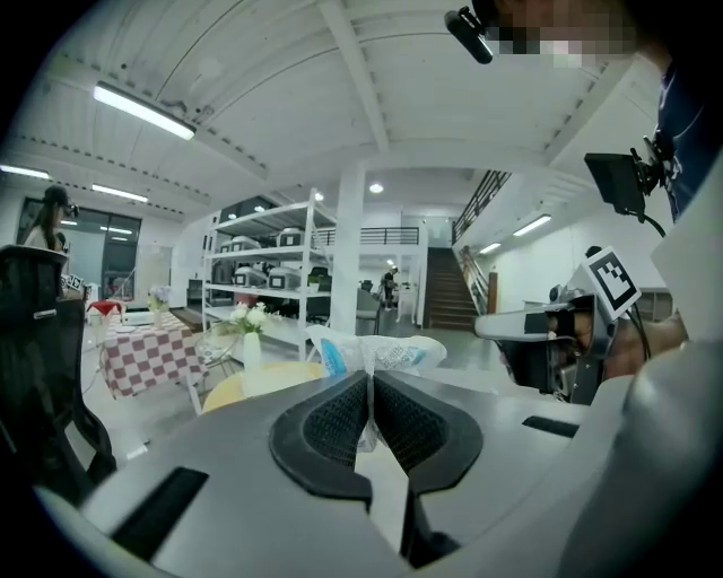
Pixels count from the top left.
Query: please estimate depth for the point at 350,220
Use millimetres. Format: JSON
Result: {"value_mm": 1834}
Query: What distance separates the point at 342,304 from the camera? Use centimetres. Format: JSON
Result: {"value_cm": 185.5}
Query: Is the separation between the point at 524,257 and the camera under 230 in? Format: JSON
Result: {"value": true}
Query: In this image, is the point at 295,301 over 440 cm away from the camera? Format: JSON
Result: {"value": false}
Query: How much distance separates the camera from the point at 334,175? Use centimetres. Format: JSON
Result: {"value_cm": 210.0}
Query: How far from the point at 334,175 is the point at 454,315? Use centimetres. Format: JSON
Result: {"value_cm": 372.3}
